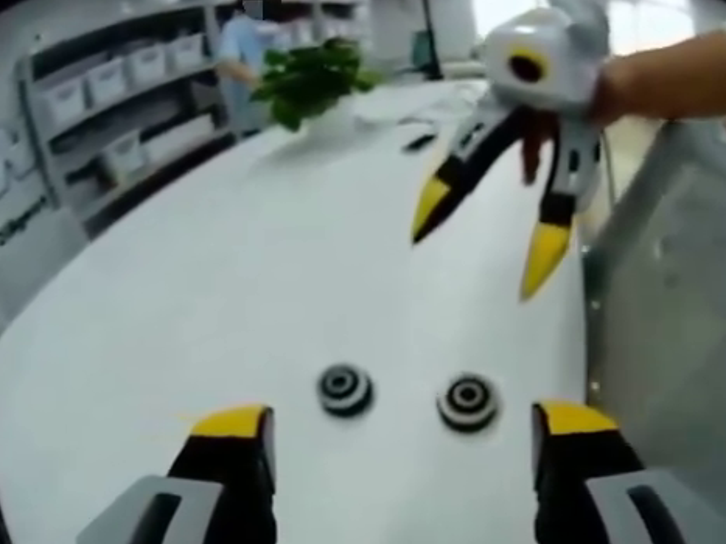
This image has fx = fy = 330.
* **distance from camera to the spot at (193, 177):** 97.2 cm
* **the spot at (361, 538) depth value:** 16.2 cm
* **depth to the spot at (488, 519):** 15.3 cm
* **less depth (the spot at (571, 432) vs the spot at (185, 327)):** The spot at (571, 432)
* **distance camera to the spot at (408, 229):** 43.5 cm
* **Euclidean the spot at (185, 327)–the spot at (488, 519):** 37.6 cm
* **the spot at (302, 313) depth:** 34.7 cm
